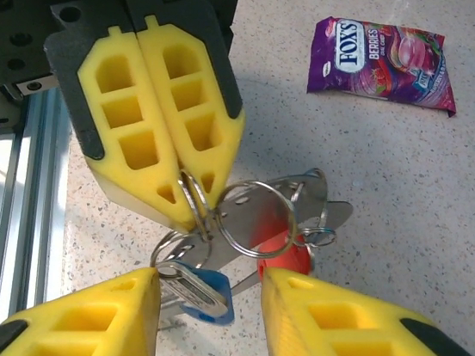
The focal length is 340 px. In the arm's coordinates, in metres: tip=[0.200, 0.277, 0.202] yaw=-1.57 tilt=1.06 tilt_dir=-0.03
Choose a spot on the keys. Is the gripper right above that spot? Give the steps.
Keys: at (188, 285)
Going straight down, the gripper lands at: (207, 302)
Error right in the picture ~ -0.007 m
Error up in the picture ~ 0.005 m
Picture right, in the arm's axes = (cos(yaw), sin(yaw)) = (cos(-1.57), sin(-1.57)) = (0.001, -1.000)
Picture up, in the arm's axes = (-sin(yaw), cos(yaw)) = (1.000, 0.001)
Move = error right * picture right + error up * picture up = -0.007 * (0.001, -1.000) + 0.005 * (1.000, 0.001) = (0.005, 0.007) m
Goal = tip + move = (0.200, 0.277) + (0.005, 0.007) = (0.205, 0.284) m
Length of the move = sqrt(0.005**2 + 0.007**2) = 0.009 m
Lined up (within 0.02 m)? 0.009 < 0.02, so yes
